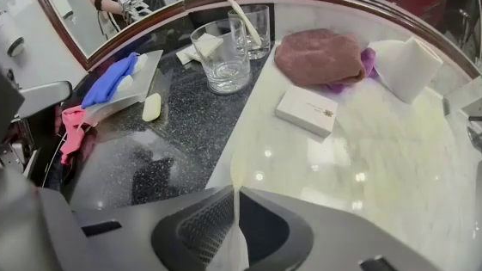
**Which is nearest the camera out of the small white box and the white toothbrush?**
the small white box

**Is the small white box small enough across to fit a 18 cm opening? Answer yes or no.**
yes

